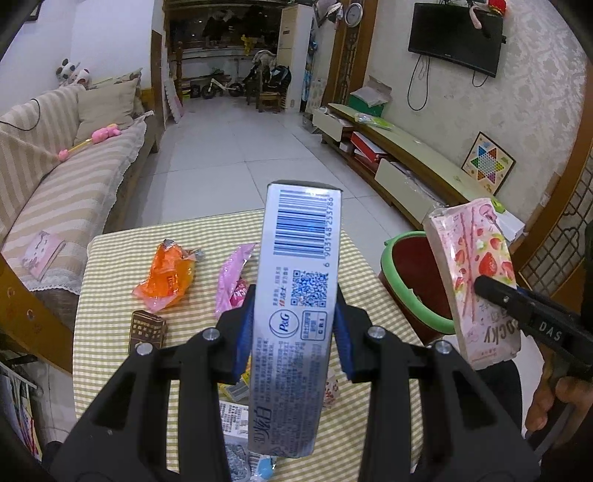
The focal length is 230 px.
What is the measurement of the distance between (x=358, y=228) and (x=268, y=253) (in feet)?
3.769

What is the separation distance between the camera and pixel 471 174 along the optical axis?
3.499ft

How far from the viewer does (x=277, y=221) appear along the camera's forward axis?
3.93 inches

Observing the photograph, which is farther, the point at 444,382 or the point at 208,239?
the point at 208,239

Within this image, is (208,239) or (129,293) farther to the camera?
(208,239)

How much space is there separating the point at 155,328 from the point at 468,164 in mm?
1604

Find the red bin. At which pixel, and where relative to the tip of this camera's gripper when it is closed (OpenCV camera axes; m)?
(407, 274), offset (0.283, 0.070, 0.386)

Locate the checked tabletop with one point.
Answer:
(108,267)

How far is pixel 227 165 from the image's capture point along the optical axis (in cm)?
153.4

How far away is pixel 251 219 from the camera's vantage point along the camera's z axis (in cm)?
44.9

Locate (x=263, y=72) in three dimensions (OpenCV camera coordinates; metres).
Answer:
(-0.419, -2.090, 2.429)

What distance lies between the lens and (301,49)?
2258mm

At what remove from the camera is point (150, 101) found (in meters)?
1.337

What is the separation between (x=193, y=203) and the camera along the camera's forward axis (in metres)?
1.169

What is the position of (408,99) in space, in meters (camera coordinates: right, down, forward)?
(0.877, -1.029, 1.388)

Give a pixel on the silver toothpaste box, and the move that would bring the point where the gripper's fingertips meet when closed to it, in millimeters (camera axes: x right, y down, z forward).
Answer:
(296, 296), offset (1, -8, -36)

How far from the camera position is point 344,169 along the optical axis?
1.684 meters

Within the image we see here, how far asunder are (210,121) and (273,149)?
1116 mm

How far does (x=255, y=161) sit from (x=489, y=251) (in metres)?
1.638

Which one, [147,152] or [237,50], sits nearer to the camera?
[147,152]
